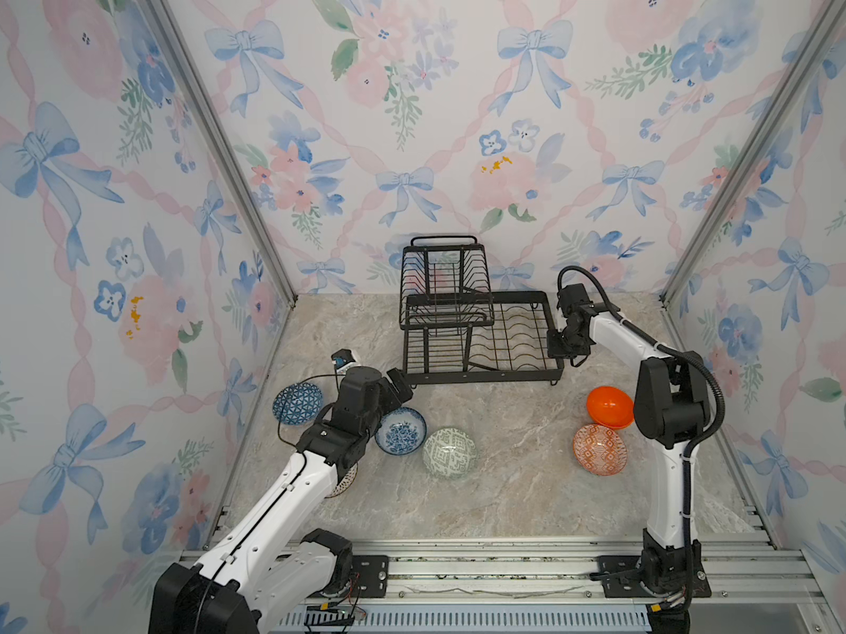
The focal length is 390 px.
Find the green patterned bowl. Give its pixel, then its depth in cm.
(449, 453), 90.2 cm
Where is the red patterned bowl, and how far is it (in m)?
(601, 450), 0.900 m
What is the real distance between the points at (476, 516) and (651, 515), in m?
0.338
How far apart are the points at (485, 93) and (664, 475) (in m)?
0.805
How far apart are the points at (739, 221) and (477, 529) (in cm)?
94.3
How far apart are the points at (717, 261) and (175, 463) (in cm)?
133.1
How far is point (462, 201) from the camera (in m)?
1.019
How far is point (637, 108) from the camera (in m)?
0.843
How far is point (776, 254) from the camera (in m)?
0.840
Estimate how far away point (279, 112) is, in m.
0.846
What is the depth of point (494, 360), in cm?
105.8
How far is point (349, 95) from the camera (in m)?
0.826
